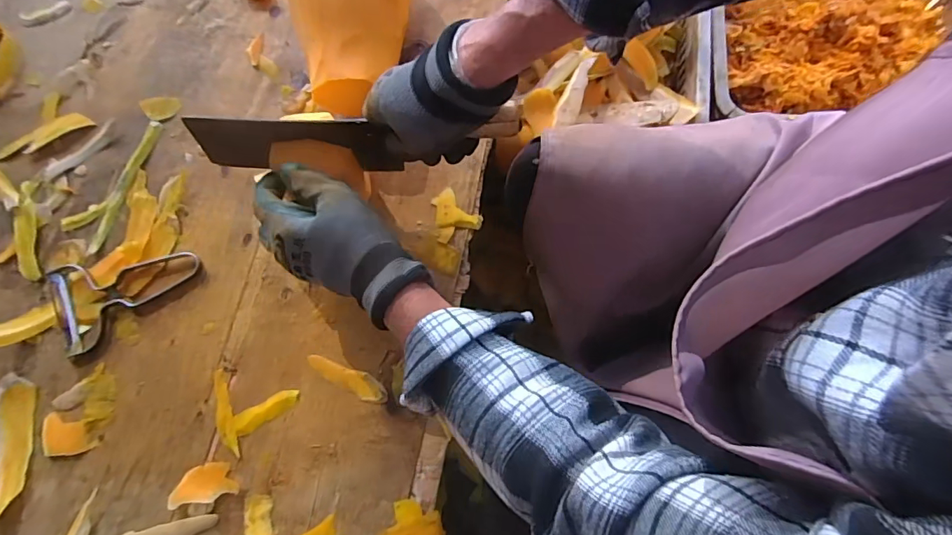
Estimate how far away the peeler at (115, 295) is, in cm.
46.9
